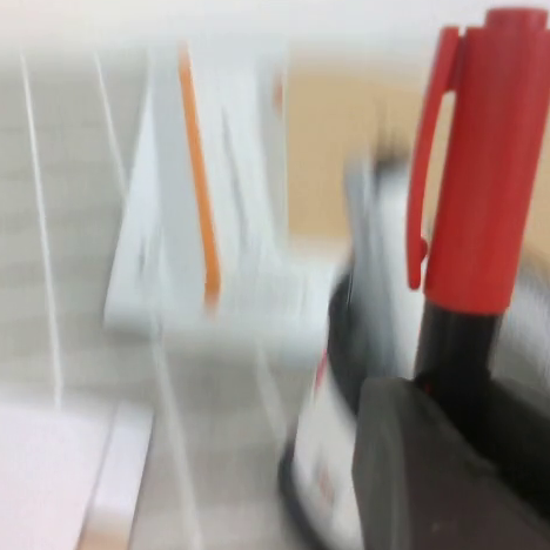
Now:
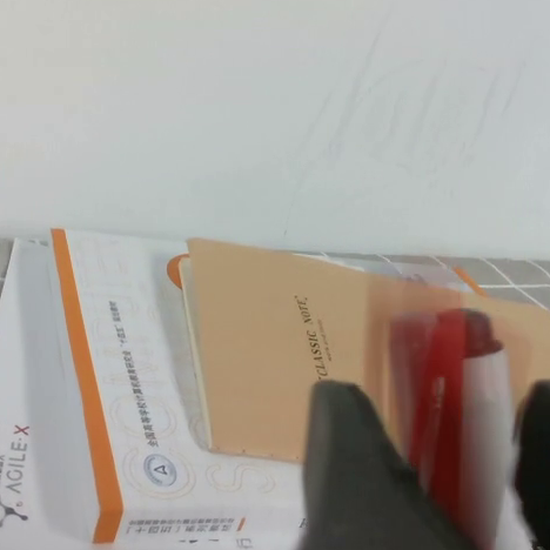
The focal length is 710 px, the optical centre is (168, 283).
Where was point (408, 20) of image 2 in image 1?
out of view
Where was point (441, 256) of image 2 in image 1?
hidden
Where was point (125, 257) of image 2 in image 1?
[237, 89]
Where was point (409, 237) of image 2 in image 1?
hidden
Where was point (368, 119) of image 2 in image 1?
out of view
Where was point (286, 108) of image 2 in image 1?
out of view
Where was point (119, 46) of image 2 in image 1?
out of view
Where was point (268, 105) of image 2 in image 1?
out of view
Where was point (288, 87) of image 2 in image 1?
out of view
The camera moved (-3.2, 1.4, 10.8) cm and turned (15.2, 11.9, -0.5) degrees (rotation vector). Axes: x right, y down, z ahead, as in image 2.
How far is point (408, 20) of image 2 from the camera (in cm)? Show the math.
Match in image 1: out of view, so can't triangulate
Depth by eye ≈ 41.0 cm
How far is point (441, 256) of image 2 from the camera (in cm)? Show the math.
Match in image 1: hidden, so can't triangulate
Depth by eye ≈ 53.8 cm
